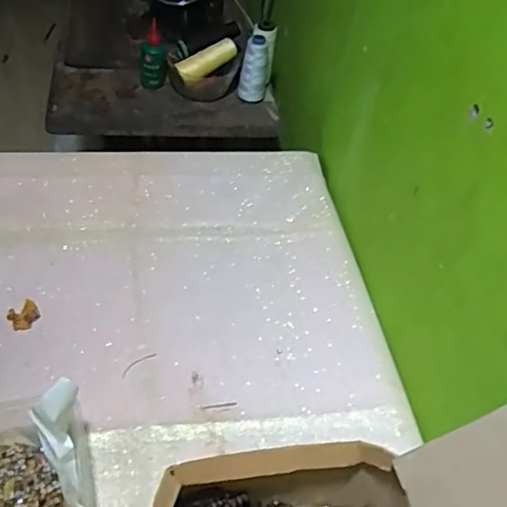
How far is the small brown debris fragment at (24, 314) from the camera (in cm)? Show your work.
Endpoints: (10, 324), (38, 307)
Physical size ≈ 3.7 cm
Apparent size = √((38 - 10)² + (324 - 307)²) = 33 px
Focal length ≈ 570 px
Distance from the camera = focal length × physical size / apparent size = 570 × 3.7 / 33 = 63.9 cm
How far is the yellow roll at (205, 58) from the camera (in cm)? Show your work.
Endpoints: (179, 76), (236, 46)
Physical size ≈ 11.1 cm
Apparent size = √((236 - 179)² + (76 - 46)²) = 64 px
Distance from the camera = focal length × physical size / apparent size = 570 × 11.1 / 64 = 98.9 cm
